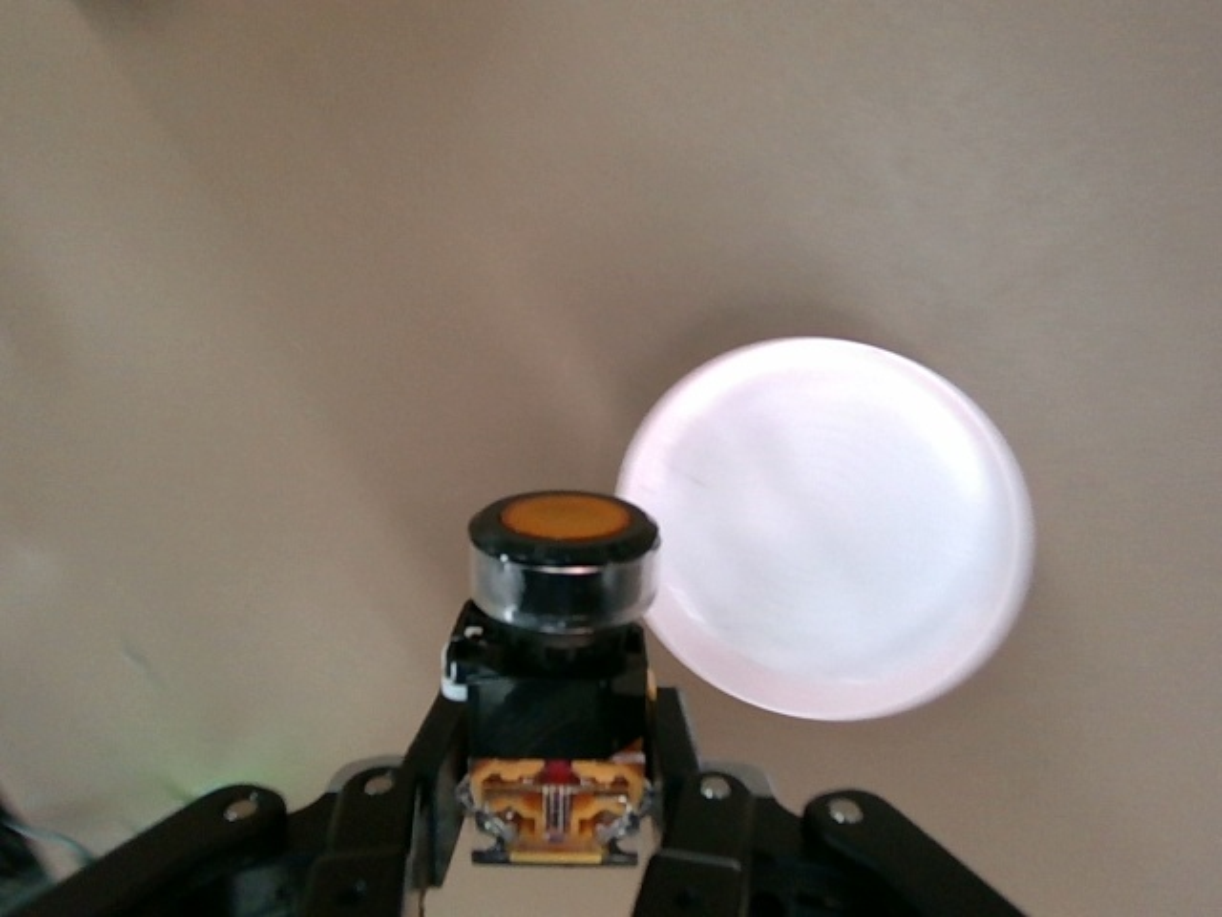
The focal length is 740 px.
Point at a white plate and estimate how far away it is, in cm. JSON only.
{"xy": [837, 501], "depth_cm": 34.4}
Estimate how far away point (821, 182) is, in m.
0.325
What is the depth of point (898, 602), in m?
0.342
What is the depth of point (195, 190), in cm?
43.8
